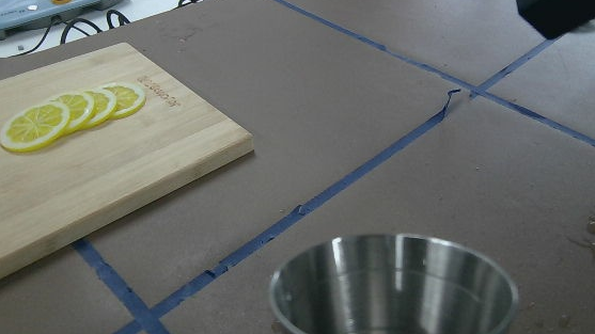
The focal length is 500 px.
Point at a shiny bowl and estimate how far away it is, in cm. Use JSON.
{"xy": [393, 315], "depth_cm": 16.0}
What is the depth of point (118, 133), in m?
0.430
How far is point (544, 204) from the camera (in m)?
0.405
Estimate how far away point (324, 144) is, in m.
0.457
